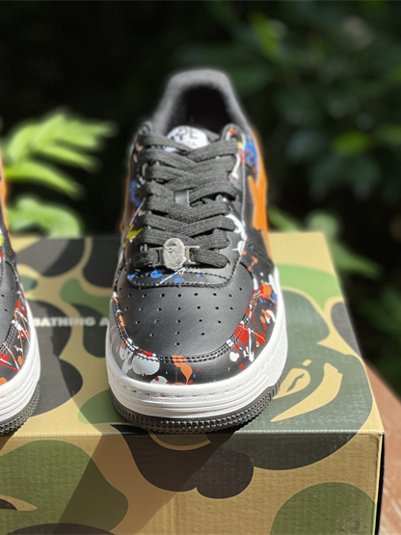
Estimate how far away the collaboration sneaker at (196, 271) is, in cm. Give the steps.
Edges: (196, 68), (196, 431)
Actual span across the view ≈ 22.5 cm
Span in the image = 431 − 68 = 363 px
Focal length ≈ 1320 px
Distance = focal length × actual span / span in the image = 1320 × 22.5 / 363 = 81.8 cm
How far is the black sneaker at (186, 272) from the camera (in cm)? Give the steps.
Edges: (197, 68), (195, 432)
Actual span across the view ≈ 22.5 cm
Span in the image = √((197 − 195)² + (432 − 68)²) = 364 px
Distance = focal length × actual span / span in the image = 1320 × 22.5 / 364 = 81.6 cm
